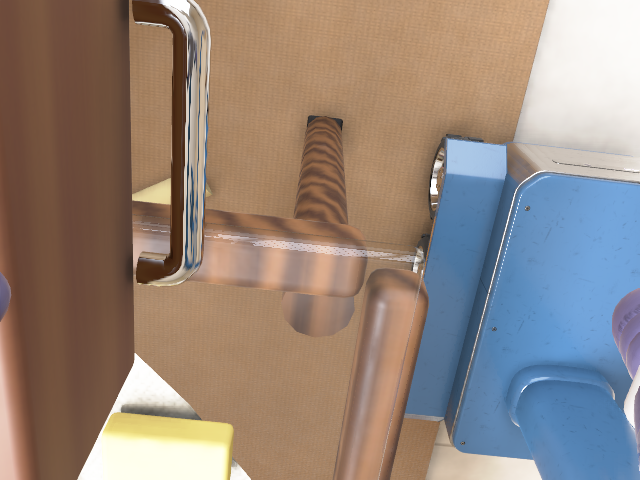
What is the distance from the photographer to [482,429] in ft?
3.595

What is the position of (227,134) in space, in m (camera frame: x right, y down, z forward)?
(-0.176, -0.201, 1.138)

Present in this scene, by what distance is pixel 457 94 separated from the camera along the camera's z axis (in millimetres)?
1100

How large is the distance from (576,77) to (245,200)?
2.178ft

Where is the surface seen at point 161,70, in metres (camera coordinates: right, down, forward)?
(-0.289, -0.309, 1.090)

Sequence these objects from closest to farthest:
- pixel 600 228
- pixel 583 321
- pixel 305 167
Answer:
pixel 305 167 < pixel 600 228 < pixel 583 321

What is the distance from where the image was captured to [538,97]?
1112mm

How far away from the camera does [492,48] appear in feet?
3.495

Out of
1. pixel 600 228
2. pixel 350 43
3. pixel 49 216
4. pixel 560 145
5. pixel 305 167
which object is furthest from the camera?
pixel 560 145

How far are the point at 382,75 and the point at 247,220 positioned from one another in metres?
0.703

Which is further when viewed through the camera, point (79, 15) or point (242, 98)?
point (242, 98)

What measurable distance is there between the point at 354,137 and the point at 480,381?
0.501 m

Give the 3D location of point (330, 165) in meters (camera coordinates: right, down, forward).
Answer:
(0.015, -0.107, 0.857)

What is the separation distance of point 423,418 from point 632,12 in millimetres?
847

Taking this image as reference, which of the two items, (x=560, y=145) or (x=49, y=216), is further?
(x=560, y=145)

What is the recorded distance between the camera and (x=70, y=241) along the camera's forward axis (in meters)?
0.210

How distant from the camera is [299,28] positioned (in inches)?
41.56

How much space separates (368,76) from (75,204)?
3.083 feet

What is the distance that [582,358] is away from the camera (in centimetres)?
103.1

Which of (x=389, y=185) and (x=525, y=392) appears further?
(x=389, y=185)

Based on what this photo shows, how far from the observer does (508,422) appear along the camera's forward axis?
3.572ft

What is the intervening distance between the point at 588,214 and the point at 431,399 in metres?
0.462

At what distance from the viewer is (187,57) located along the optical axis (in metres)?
0.241
